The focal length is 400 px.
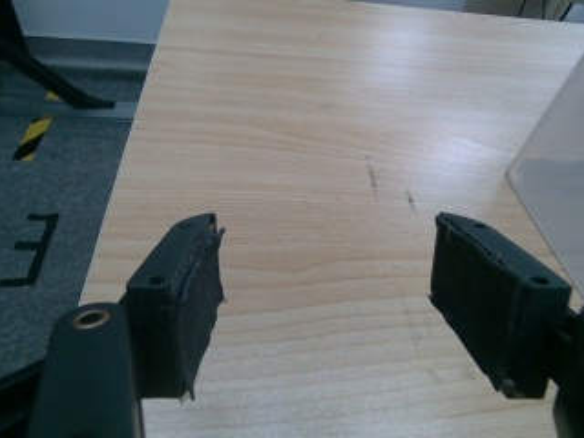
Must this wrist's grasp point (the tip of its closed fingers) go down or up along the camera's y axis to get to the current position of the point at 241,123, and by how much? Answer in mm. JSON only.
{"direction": "up", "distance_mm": 71}

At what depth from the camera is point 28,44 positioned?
4.240ft

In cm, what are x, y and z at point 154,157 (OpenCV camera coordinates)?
(-8.2, -3.6, 23.1)

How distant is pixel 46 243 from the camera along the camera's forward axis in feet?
2.844

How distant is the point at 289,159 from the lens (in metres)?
0.246

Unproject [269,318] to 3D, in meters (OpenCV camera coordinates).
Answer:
(-0.010, 0.044, 0.175)

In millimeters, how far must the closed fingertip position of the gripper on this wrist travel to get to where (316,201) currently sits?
114

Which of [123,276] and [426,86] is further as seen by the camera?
[426,86]

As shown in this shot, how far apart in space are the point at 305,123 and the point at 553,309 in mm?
221

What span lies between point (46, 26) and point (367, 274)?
150.7cm

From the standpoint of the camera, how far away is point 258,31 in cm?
35.4

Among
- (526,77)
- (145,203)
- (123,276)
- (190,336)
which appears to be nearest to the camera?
(190,336)

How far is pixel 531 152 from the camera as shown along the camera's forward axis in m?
0.240

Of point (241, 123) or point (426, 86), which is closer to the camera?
point (241, 123)

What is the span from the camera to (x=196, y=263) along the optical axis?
81 millimetres

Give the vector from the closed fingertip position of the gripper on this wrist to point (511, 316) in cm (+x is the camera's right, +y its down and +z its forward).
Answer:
(3.3, 1.2, -3.9)

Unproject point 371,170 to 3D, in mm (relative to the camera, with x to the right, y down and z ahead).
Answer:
(50, -30, 249)

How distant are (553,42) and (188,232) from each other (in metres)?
0.490

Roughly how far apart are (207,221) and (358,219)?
0.456 ft

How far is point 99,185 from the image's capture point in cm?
99.9

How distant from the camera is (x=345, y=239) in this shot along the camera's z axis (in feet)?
0.690

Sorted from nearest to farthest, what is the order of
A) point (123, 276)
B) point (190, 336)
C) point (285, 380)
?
point (190, 336), point (285, 380), point (123, 276)

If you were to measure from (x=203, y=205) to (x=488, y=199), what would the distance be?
6.77 inches

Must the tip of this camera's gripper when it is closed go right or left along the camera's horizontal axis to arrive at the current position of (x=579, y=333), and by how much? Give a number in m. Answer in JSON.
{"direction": "right", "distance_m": 0.040}

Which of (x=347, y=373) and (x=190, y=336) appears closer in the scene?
(x=190, y=336)

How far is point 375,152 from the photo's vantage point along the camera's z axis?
10.30 inches

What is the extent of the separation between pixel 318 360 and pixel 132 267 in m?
0.095
